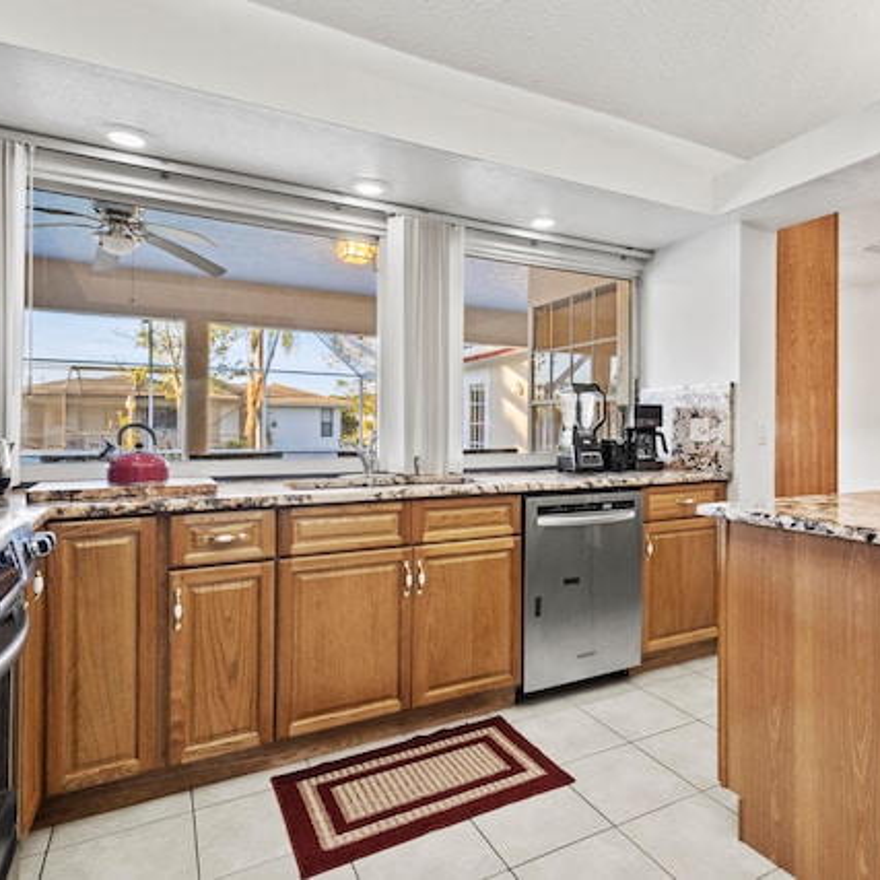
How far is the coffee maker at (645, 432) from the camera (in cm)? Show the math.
Edges: (648, 403), (648, 469)
Physical size ≈ 35.8 cm
Apparent size = 469 - 403 = 66 px
Focal length ≈ 630 px
Depth = focal length · physical size / apparent size = 630 · 35.8 / 66 = 341.7 cm
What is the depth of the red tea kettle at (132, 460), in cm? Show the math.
Edges: (99, 456), (163, 456)
Physical size ≈ 21.7 cm
Apparent size = 163 - 99 = 64 px
Depth = focal length · physical size / apparent size = 630 · 21.7 / 64 = 213.6 cm
